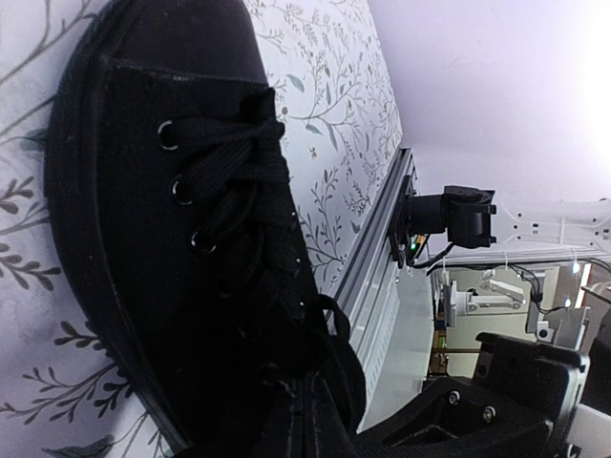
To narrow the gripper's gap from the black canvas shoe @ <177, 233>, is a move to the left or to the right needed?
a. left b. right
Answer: a. left
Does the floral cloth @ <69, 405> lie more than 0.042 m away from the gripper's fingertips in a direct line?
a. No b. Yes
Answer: b. Yes
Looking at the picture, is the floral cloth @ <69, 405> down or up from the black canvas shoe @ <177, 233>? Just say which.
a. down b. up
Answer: a. down
